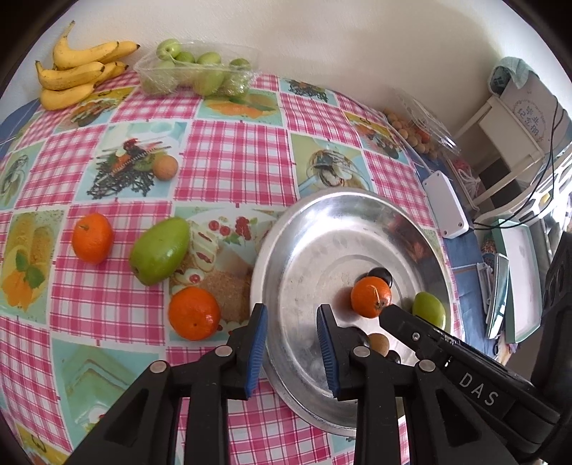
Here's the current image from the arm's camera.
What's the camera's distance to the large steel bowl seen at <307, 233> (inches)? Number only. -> 7.9
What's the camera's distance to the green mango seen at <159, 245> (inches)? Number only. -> 5.2
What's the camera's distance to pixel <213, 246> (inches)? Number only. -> 7.0
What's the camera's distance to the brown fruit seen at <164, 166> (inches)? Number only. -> 6.6
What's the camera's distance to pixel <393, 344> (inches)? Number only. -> 7.9
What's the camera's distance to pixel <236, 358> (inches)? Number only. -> 2.9
